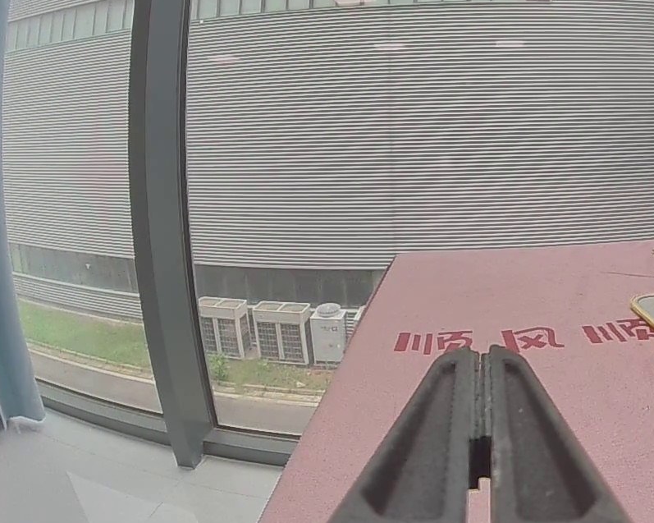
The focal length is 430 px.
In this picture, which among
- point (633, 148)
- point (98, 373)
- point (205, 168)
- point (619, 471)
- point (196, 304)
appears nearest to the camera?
point (619, 471)

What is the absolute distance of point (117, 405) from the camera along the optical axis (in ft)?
5.150

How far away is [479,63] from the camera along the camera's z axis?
3.207 feet

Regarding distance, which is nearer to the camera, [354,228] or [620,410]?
[620,410]

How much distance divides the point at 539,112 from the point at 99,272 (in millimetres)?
1456

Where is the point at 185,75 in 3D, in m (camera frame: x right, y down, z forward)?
(-0.452, -0.529, 1.238)

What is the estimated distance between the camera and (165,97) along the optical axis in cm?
117.4

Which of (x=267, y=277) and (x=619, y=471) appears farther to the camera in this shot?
(x=267, y=277)

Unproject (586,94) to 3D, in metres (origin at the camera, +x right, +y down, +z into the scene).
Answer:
(0.665, -0.419, 0.913)

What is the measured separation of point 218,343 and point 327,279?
442mm

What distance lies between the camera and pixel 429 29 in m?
0.992

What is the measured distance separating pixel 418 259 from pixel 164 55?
3.126 ft

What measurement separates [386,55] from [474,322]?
0.875 metres

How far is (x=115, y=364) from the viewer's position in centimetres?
153.9

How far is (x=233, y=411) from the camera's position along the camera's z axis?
4.921ft

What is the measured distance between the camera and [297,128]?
1173 mm

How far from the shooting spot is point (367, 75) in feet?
3.527

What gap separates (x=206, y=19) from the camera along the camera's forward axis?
1177 mm

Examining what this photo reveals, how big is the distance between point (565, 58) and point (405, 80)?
442mm

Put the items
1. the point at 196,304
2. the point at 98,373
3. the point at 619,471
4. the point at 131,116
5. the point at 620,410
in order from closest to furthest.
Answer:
1. the point at 619,471
2. the point at 620,410
3. the point at 131,116
4. the point at 196,304
5. the point at 98,373

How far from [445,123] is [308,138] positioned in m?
0.383

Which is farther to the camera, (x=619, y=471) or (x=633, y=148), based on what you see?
(x=633, y=148)

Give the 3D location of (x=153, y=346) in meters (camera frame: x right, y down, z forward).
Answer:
(-0.497, 0.250, 1.275)
